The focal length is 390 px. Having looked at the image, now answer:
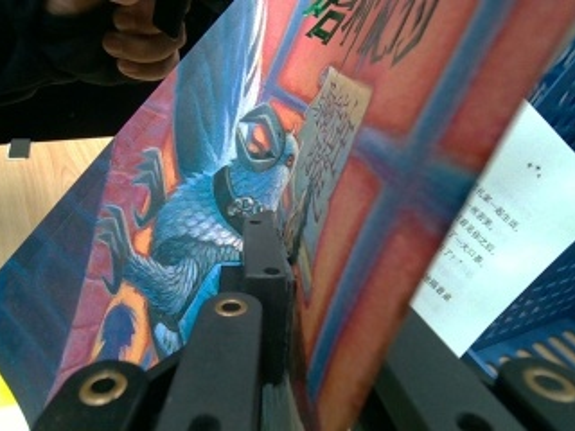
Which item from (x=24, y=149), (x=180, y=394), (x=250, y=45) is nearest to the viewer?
(x=180, y=394)

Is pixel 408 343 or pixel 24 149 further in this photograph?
pixel 24 149

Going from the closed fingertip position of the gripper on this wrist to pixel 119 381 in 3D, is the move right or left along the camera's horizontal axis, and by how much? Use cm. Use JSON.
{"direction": "left", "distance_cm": 2.2}

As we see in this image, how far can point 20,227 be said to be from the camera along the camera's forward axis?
0.335m

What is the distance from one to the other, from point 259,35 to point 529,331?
371 millimetres

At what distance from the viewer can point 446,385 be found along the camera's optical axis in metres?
0.053

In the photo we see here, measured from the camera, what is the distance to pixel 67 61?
0.231 meters

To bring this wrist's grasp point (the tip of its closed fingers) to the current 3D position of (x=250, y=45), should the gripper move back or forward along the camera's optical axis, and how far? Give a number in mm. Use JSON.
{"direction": "forward", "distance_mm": 34}

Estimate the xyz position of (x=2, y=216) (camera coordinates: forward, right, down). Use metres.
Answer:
(0.340, -0.267, 0.001)

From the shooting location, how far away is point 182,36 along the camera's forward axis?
23.0 cm

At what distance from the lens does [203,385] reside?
0.050 meters

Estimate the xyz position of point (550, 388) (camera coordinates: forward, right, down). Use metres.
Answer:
(0.055, 0.034, 0.023)

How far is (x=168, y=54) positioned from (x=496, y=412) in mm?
245

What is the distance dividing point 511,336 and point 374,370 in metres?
0.365

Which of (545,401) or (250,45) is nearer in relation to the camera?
(545,401)

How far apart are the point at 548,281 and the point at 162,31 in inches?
12.84

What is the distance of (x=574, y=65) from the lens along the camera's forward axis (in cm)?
30.6

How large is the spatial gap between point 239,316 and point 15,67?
0.267 metres

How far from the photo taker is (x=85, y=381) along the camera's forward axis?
5.2 cm

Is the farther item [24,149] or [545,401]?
[24,149]

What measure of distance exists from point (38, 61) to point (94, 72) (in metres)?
0.033

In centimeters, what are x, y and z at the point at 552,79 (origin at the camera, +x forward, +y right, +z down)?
(30.9, 19.6, -10.1)

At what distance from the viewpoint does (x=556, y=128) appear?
34.8 centimetres

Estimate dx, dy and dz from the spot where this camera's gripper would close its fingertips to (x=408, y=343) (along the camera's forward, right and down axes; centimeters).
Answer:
(-5.1, 2.0, 1.3)

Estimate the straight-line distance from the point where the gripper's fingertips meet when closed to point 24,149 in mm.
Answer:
455

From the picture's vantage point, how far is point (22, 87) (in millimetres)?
252

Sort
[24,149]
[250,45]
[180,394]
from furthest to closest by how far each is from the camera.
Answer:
[24,149] > [250,45] > [180,394]
